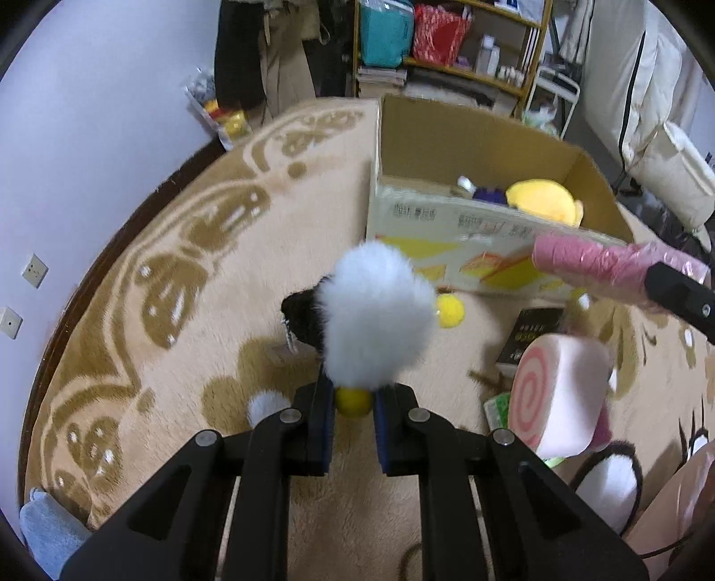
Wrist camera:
Depth reading at the point at [361, 128] in cm?
~39 cm
Looking at this photo, what's the depth of the point at [354, 200] in cm?
~28 cm
How far does the camera sit from the point at [497, 376] in cm?
~20 cm
Looking at this photo, what's the depth of the point at [461, 96] in cm?
~86 cm
Depth-wise, how much farther is the point at [322, 236] than the point at [475, 273] in cm?
~5 cm
Camera distance of the point at [405, 107] in cm?
~21 cm
Judging from the image, how far is the point at [461, 96] from the point at [405, 107] in cm?
~98 cm
